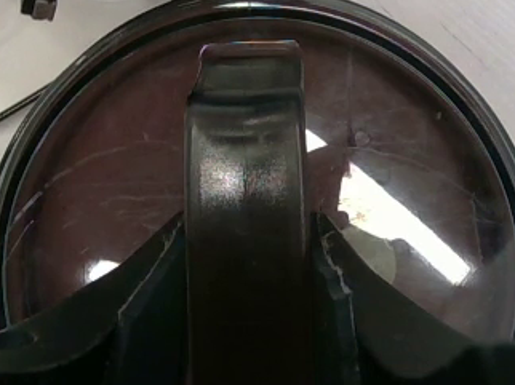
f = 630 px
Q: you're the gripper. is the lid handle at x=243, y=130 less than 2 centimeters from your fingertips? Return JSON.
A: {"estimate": false}
